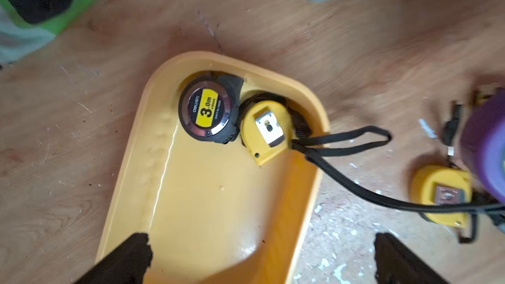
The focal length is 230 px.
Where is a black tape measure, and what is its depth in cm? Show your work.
Pixel: (210, 96)
Edges: (206, 140), (212, 75)
Size in pixels = √((212 − 206)² + (140 − 75)²) = 65 px
True size ≈ 6.1 cm
Distance = focal length × true size ÷ size in pixels = 230 × 6.1 ÷ 65 = 21.6 cm
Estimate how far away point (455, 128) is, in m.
0.28
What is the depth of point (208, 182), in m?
0.26
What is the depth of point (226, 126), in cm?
22.8
